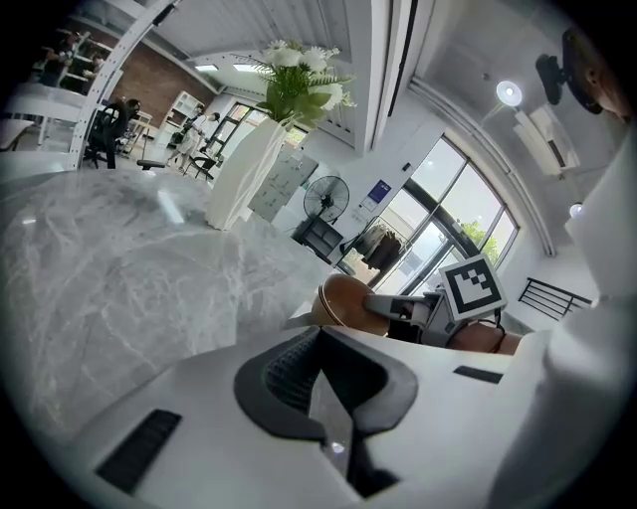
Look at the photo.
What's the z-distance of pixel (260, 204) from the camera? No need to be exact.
Looks like 298 cm.
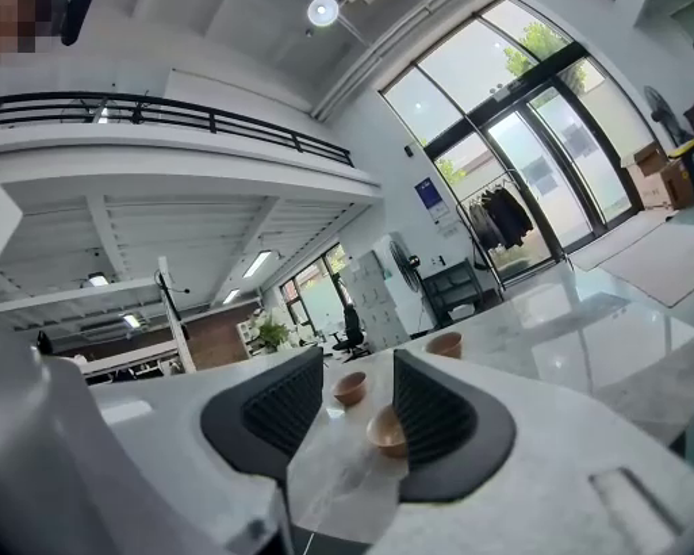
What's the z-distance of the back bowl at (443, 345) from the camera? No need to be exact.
Looks like 55 cm.
